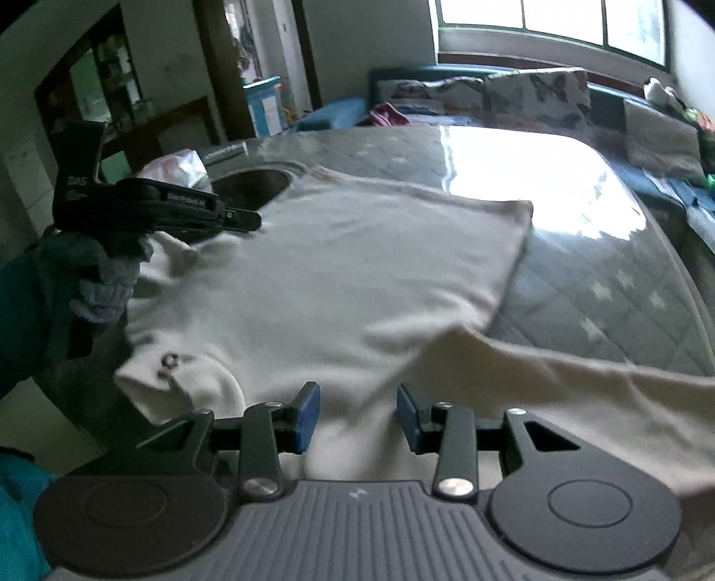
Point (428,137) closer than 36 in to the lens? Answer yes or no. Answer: Yes.
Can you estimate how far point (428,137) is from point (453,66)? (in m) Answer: Approx. 1.641 m.
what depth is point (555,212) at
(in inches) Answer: Approx. 12.3 in.
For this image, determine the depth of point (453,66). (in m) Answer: Approx. 1.577 m.
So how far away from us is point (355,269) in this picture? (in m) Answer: Approx. 0.271 m.
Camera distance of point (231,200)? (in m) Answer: Approx. 0.460 m.
